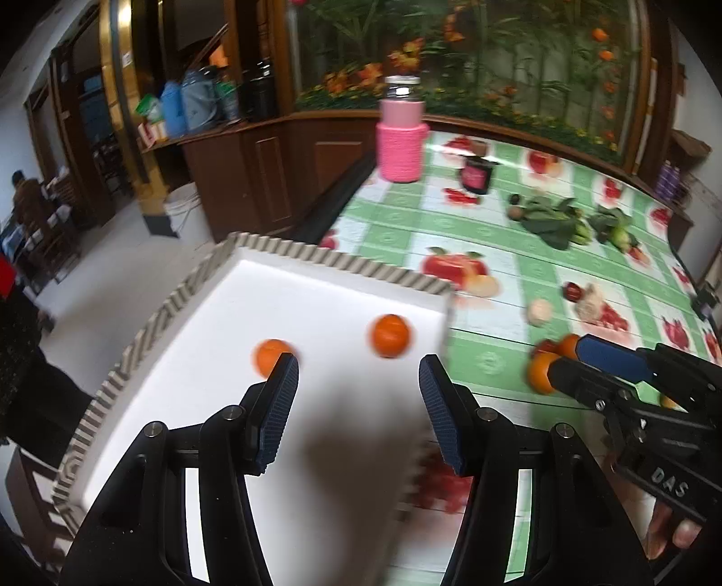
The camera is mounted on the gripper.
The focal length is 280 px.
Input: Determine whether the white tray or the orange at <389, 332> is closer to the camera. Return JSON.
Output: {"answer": "white tray"}
